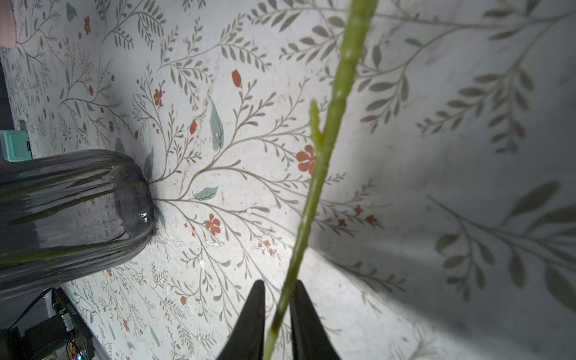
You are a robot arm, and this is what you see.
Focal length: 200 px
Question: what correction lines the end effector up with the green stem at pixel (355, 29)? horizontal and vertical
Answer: right: 0.030 metres, up: 0.101 metres

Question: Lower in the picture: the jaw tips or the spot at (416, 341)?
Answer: the spot at (416, 341)

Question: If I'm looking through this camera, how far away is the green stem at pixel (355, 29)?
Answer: around 0.083 metres

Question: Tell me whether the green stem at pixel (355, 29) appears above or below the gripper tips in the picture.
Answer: above

